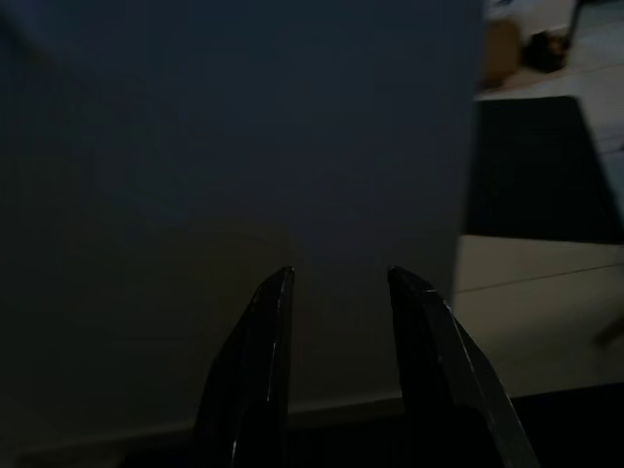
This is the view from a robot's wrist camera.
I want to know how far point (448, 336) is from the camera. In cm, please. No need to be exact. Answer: 8 centimetres
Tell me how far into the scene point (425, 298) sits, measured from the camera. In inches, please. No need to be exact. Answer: 3 inches
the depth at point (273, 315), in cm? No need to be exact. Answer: 8 centimetres
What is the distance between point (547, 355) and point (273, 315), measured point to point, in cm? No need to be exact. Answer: 100 centimetres
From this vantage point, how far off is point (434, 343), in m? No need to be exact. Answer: 0.08 metres
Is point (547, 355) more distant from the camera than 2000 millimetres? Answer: No
